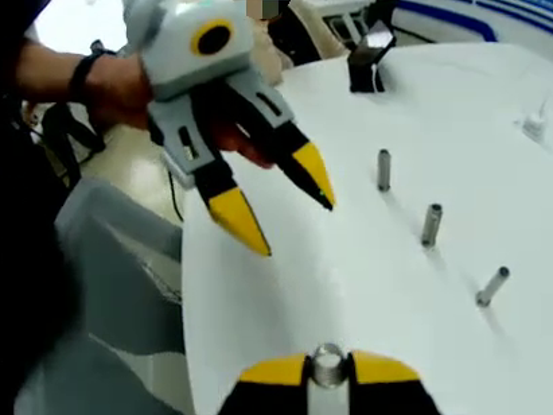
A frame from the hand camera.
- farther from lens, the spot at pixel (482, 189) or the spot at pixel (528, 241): spot at pixel (482, 189)
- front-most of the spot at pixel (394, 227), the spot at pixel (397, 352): spot at pixel (397, 352)
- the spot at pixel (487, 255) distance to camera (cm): 23.4
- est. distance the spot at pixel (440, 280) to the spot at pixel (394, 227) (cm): 8.2
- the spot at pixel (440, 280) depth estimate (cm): 23.6
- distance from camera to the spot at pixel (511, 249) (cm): 22.6
